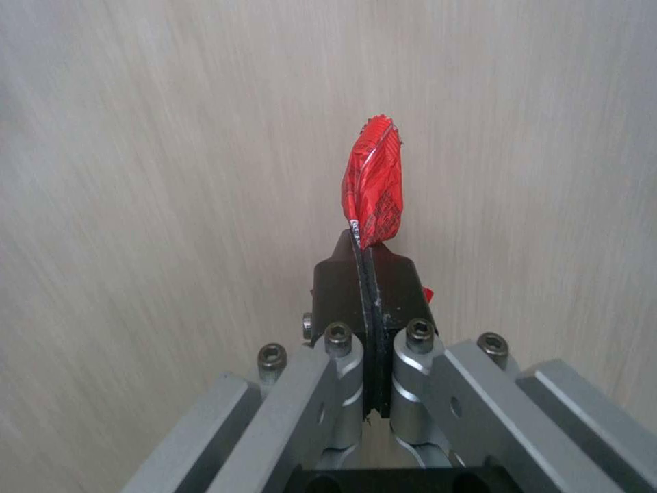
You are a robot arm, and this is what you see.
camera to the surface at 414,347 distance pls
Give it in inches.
3.8 inches.
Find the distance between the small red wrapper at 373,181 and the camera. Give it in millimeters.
130 millimeters.
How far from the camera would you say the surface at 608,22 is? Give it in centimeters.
20.1 centimeters.
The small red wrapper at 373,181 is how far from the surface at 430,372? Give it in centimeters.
6.0 centimeters.
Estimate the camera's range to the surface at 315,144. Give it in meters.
0.199 meters.
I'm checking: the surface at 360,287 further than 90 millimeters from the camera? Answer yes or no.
Yes.
